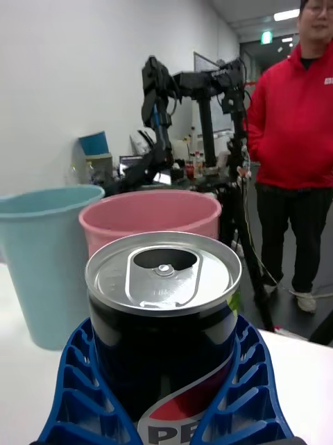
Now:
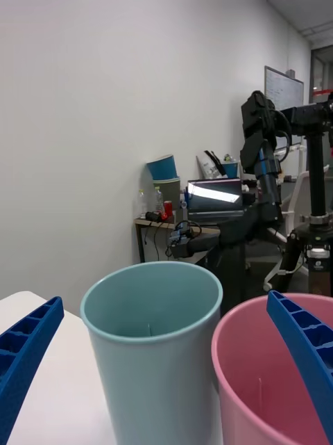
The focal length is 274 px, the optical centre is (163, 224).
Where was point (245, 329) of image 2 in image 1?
[116, 215]
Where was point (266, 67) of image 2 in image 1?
[194, 53]
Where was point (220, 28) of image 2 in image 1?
[151, 10]
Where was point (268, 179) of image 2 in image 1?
[160, 129]
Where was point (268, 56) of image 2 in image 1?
[197, 44]
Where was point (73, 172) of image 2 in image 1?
out of view
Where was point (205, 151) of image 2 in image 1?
[138, 131]
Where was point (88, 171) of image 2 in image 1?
[14, 142]
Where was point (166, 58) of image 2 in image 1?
[95, 32]
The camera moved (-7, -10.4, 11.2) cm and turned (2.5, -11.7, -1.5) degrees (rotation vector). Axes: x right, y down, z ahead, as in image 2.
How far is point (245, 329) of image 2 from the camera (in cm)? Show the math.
Match in image 1: (116, 215)
Lens distortion: small
Corrected for the turn = (116, 215) rotated by (-2.5, 11.7, 1.5) degrees = (173, 227)
Disparity in y = 227 - 329 = -102 px
Pixels from centre = 227 - 224 = 3 px
Depth = (focal length * move down - pixels from centre * move ahead) / disparity = (274 * (-10.4) - 3 * 11.2) / (-102) = (-2849.6 - 33.6) / (-102) = -2883.2 / (-102) = 28.3 cm
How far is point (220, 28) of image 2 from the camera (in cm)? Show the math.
Match in image 1: (151, 10)
Lens distortion: too large to triangulate
Depth: about 259.5 cm
